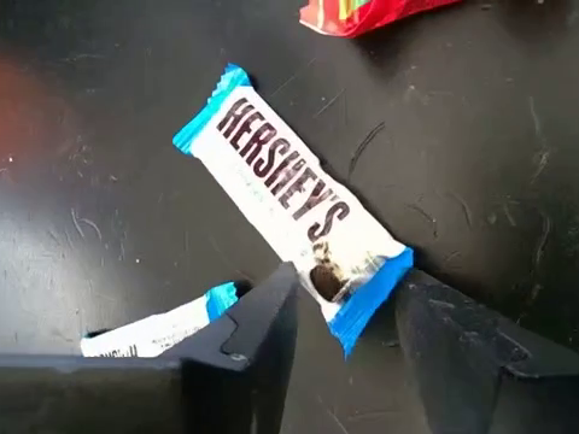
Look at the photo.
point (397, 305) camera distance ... 10.1 centimetres.
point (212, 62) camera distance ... 13.0 centimetres.
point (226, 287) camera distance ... 12.5 centimetres.
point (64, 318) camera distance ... 17.6 centimetres.
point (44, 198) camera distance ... 18.1 centimetres.
